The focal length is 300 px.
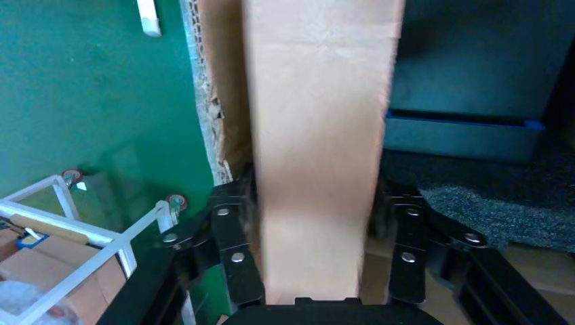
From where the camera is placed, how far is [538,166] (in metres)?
0.260

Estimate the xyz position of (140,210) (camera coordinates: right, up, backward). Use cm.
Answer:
(-66.7, -19.9, -132.1)

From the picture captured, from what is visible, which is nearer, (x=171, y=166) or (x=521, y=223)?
(x=521, y=223)

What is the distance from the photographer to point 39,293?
809 millimetres

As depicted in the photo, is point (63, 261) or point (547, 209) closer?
point (547, 209)

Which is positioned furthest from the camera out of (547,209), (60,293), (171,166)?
(171,166)

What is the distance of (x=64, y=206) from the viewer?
128.8 centimetres

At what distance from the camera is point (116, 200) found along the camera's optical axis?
1.346 m

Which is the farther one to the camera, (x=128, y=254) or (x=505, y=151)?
(x=128, y=254)

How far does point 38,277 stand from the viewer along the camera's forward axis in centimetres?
83.6

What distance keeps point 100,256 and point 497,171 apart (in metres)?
1.034

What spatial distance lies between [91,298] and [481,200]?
3.380ft

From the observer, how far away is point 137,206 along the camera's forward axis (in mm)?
1314

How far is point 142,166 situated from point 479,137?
115.2cm

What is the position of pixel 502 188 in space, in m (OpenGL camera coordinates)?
(0.178, -0.019, -0.243)

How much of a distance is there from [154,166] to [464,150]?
1084 mm

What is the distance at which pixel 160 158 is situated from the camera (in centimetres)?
108.7

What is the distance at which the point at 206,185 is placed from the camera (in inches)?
43.13

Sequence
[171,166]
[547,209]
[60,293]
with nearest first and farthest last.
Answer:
1. [547,209]
2. [60,293]
3. [171,166]

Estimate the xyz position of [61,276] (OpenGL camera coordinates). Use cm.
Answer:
(-65.7, -32.1, -84.6)

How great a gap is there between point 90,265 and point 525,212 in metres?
1.046

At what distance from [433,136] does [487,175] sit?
0.058 metres

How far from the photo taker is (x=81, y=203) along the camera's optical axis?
1.466 meters
